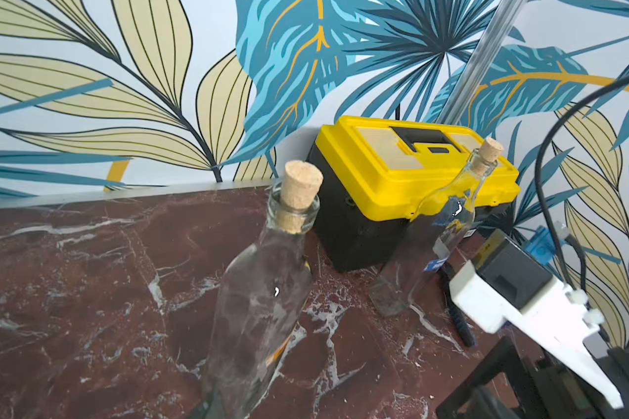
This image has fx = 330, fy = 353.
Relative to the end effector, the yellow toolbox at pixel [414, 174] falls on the right.
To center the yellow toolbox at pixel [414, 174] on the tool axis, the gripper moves 9 cm to the right and 7 cm down.
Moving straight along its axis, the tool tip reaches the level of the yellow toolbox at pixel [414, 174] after 36 cm.
